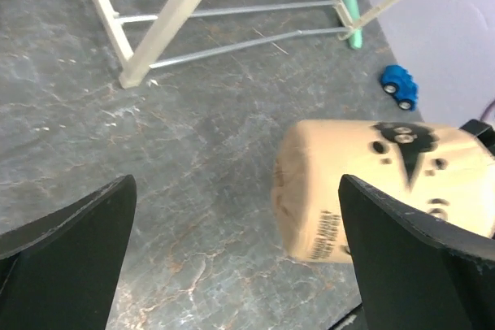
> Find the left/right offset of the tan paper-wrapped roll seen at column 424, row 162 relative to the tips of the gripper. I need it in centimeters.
right: 11.2 centimeters
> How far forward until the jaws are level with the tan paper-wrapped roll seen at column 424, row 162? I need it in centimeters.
about 4.3 centimeters
